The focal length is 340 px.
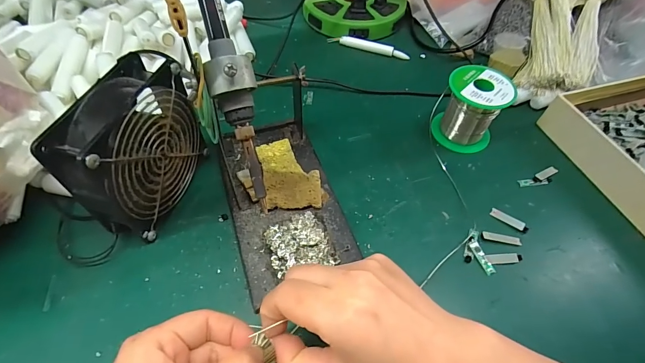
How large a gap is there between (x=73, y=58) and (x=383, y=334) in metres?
0.412

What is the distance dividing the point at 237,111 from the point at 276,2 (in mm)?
405

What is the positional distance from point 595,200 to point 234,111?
0.370m

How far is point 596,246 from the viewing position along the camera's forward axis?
1.064 ft

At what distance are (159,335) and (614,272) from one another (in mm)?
376

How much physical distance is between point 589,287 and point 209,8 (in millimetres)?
377

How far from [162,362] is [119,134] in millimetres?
152

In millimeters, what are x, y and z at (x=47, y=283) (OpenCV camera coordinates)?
(-229, 85, 282)

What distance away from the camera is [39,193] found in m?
0.321

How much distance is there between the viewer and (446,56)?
48.2 cm

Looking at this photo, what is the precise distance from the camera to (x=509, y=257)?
30.9 centimetres

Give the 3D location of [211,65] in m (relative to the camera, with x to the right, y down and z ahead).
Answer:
(-0.066, -0.069, 0.201)

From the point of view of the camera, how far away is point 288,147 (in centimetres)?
35.7

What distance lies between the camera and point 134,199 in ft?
0.876

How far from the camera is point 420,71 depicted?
0.458m

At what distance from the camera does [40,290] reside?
278mm

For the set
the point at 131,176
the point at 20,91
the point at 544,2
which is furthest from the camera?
the point at 544,2

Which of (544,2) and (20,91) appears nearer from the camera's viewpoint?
(20,91)

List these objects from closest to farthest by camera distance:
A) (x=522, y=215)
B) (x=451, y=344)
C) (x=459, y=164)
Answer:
(x=451, y=344) → (x=522, y=215) → (x=459, y=164)

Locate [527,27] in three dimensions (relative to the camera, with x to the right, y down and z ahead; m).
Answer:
(0.270, -0.204, 0.446)

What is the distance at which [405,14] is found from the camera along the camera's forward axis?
20.39 inches

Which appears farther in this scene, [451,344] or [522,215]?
[522,215]

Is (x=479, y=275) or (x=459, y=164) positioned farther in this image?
(x=459, y=164)
